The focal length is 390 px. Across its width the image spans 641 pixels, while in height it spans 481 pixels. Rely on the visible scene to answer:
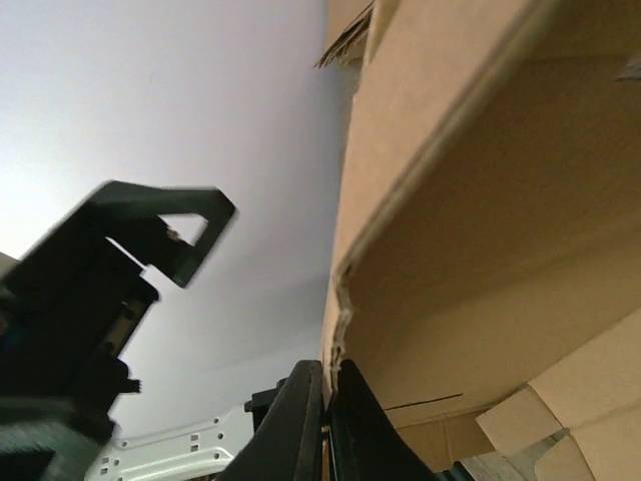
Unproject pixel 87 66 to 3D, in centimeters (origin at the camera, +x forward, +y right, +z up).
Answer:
(60.4, -36.1, 27.1)

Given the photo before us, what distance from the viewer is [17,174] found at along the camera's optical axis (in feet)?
1.96

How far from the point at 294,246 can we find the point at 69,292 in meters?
0.56

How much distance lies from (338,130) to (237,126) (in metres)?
0.18

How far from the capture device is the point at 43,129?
599mm

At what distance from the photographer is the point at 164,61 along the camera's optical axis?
0.63 m

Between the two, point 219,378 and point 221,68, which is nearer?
point 221,68

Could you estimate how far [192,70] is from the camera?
642 mm

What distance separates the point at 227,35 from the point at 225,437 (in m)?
0.60

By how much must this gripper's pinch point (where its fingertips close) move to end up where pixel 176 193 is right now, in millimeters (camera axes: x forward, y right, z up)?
(73, -63, 55)

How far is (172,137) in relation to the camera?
25.63 inches

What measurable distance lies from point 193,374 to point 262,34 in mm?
612

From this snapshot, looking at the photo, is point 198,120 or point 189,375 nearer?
point 198,120

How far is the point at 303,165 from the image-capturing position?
707mm

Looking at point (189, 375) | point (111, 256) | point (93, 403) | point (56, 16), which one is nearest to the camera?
point (93, 403)

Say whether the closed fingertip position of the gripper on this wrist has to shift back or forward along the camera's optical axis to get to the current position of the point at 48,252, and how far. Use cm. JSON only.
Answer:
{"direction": "forward", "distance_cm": 7.4}

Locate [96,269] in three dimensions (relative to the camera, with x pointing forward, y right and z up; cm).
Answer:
(19.2, -11.0, -1.4)

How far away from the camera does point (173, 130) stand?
64.9 centimetres

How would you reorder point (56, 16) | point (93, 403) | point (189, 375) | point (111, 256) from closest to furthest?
point (93, 403)
point (111, 256)
point (56, 16)
point (189, 375)

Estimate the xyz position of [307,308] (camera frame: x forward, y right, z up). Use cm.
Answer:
(75.2, -2.0, -13.0)

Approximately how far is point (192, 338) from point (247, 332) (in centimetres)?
9.9

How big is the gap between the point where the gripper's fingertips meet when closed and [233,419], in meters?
0.36

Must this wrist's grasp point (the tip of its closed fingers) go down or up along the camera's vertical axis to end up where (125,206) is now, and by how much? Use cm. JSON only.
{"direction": "up", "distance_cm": 5.0}

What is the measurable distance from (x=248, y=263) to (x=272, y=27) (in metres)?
0.41

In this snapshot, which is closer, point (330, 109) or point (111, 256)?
point (111, 256)

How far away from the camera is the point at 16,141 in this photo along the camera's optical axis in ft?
1.94

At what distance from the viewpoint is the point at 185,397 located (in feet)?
2.35
